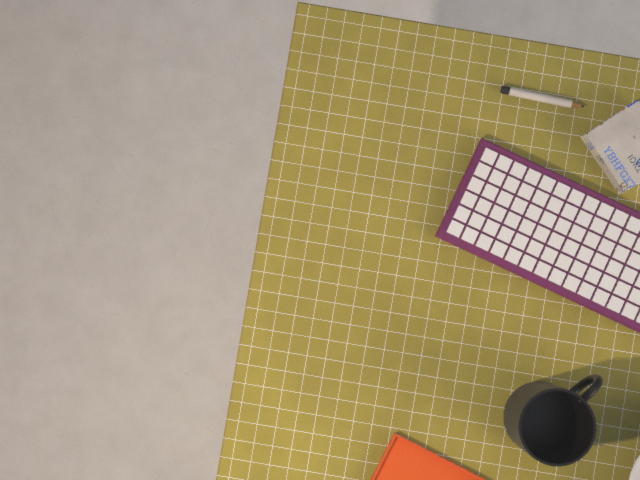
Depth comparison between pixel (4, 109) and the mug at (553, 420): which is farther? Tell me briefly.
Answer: Of pixel (4, 109) and the mug at (553, 420), the more distant from the viewpoint is pixel (4, 109).
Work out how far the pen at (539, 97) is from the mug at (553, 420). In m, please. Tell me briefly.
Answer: The pen at (539, 97) and the mug at (553, 420) are 0.39 m apart.
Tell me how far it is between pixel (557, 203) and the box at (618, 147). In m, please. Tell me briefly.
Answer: The Euclidean distance from pixel (557, 203) to the box at (618, 147) measures 0.10 m.
